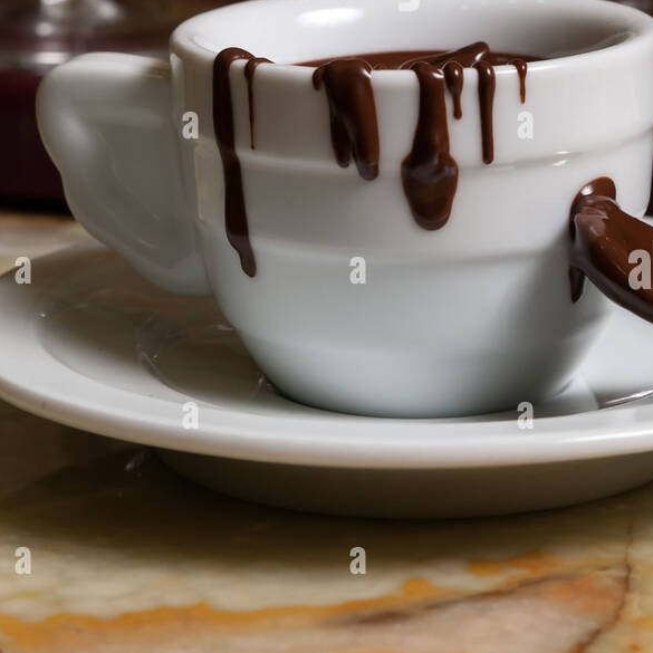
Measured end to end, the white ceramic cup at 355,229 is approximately 0.080 m.
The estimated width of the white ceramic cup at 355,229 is 0.056 m.
